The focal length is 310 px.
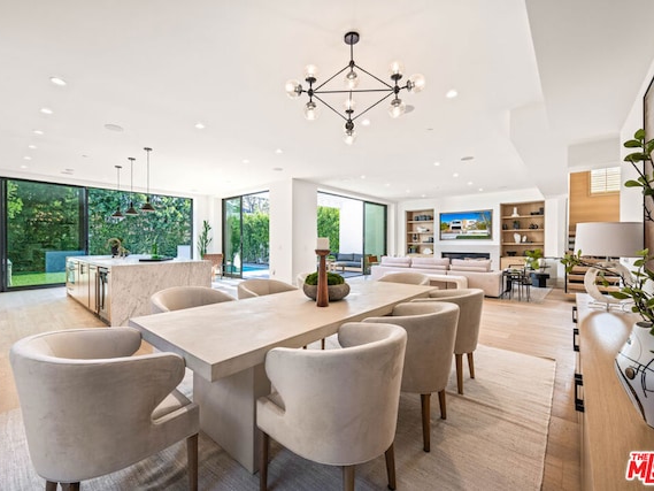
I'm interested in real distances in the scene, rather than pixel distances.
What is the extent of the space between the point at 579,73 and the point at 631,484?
260 centimetres

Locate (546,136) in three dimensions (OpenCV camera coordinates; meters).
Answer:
(2.60, -1.30, 3.87)

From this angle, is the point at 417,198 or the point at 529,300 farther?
the point at 417,198

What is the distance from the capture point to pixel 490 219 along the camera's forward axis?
10287 mm

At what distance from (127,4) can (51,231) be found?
711 centimetres

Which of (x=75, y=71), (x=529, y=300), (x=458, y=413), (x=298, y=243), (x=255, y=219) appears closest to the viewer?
(x=458, y=413)

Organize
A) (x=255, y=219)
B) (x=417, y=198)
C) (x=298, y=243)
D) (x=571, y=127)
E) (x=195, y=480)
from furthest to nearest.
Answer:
(x=417, y=198) → (x=255, y=219) → (x=298, y=243) → (x=571, y=127) → (x=195, y=480)

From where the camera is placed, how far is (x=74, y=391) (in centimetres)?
104

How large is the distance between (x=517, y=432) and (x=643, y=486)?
1.48m

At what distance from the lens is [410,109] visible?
12.0ft

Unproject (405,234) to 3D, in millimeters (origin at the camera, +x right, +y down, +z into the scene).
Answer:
(2966, -443, 12214)

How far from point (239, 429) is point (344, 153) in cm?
473

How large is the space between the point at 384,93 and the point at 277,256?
18.1ft

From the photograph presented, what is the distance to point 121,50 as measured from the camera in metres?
2.44

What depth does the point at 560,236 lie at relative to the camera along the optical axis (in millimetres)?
9159

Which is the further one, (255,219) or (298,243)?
(255,219)

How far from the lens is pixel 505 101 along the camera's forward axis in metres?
3.43

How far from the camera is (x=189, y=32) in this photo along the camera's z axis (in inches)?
89.1

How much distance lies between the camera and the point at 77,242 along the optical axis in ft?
23.8

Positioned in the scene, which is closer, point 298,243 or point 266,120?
point 266,120

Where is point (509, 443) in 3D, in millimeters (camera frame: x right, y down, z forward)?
(1091, 1186, 1939)

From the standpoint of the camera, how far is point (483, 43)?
7.96 feet

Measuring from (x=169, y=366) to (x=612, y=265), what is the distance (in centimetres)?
253
